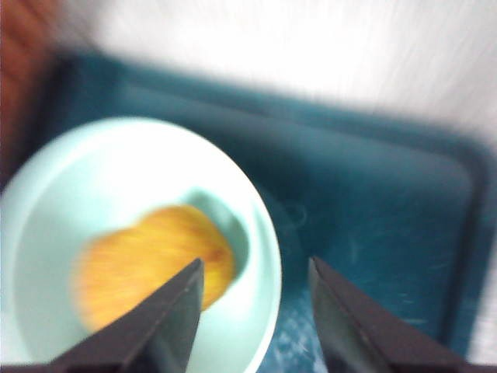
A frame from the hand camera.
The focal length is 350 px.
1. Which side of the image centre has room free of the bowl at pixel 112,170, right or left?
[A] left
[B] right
B
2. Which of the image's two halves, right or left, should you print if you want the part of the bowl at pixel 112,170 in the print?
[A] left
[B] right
A
